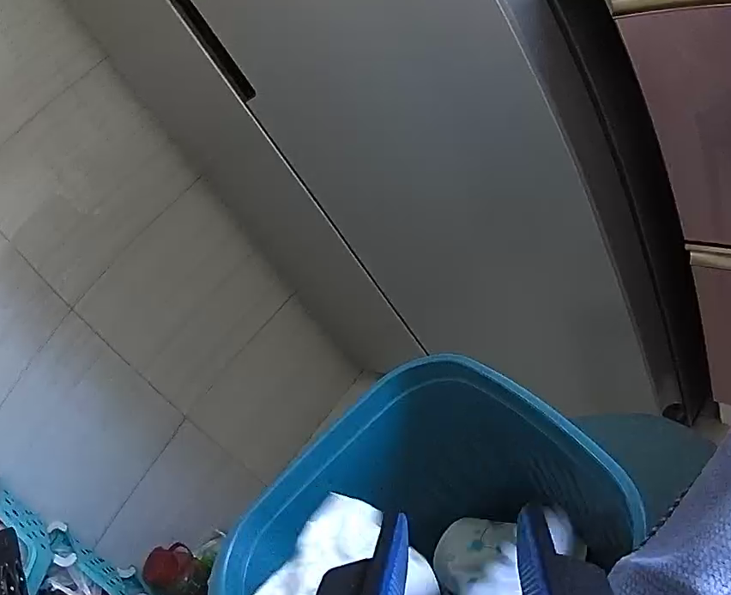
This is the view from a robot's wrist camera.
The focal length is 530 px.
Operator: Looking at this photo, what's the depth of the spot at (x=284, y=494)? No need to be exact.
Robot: 28 cm
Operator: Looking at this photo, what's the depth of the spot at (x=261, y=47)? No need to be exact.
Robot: 68 cm
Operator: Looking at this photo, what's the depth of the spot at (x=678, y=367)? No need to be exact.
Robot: 66 cm
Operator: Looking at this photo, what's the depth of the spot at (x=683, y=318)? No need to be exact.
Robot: 64 cm
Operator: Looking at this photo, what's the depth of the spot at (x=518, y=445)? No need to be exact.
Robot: 25 cm
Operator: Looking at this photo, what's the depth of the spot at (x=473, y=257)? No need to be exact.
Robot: 73 cm
